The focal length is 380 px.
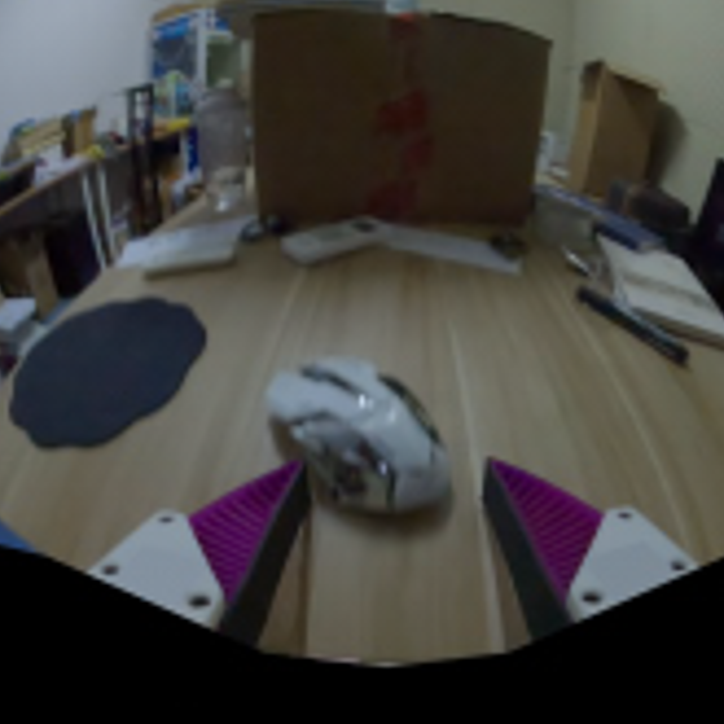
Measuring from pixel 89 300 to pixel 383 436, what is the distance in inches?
15.34

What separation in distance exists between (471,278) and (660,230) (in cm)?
166.0

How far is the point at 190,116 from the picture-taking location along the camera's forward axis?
2.58 m

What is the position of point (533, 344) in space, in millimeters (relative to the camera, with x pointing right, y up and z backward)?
(146, 13, -306)

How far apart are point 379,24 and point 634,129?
1.98m

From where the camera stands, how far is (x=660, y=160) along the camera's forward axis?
1.47 metres

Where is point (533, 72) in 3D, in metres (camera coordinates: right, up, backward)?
(0.234, 0.396, -0.377)

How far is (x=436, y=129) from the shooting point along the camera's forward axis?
1.434 feet

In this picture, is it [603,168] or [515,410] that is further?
[603,168]

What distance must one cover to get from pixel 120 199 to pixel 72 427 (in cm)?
302.0

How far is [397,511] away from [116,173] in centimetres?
318.9

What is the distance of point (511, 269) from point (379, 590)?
37.2cm

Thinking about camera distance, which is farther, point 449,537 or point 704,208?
point 704,208

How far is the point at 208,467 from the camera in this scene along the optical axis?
0.21 m

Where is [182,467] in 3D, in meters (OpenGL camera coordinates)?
(-0.111, -0.067, -0.212)

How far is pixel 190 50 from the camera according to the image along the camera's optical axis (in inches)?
86.27

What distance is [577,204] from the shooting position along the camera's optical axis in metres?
0.57

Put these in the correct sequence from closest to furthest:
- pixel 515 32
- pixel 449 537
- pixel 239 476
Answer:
1. pixel 449 537
2. pixel 239 476
3. pixel 515 32

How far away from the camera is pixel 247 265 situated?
16.42 inches

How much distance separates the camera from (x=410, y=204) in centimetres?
50.9

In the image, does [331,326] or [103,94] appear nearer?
[331,326]

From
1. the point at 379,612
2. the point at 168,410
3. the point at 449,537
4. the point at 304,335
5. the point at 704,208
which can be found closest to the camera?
the point at 379,612

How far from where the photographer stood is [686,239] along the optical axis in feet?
2.97
